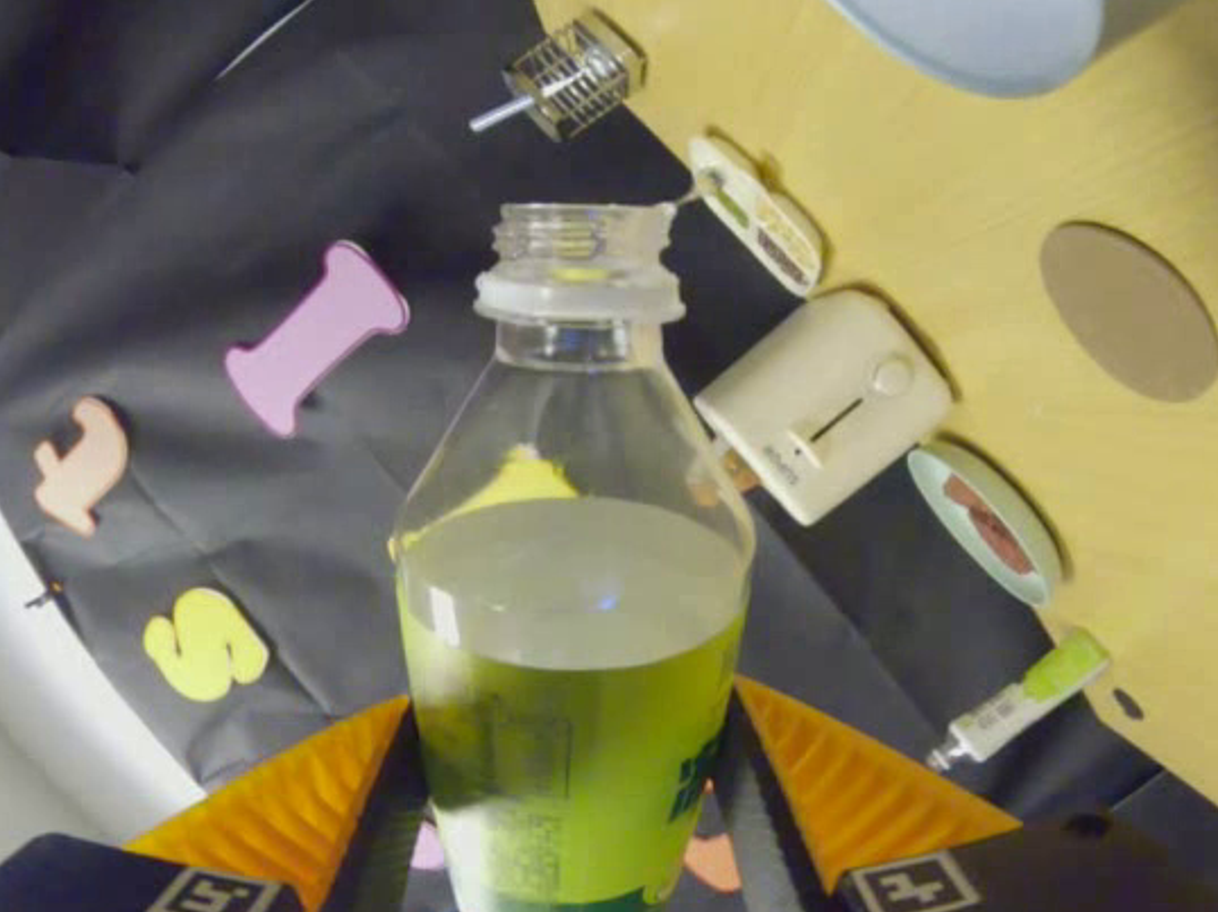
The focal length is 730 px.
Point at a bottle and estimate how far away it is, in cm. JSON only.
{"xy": [578, 528], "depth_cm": 10.5}
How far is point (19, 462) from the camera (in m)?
1.103
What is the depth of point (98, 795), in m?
1.121
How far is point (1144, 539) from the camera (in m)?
0.345
